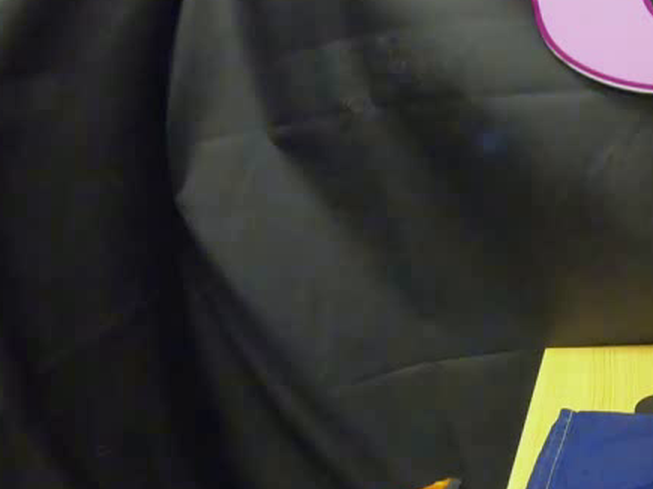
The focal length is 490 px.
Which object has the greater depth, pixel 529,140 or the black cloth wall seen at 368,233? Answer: black cloth wall seen at 368,233
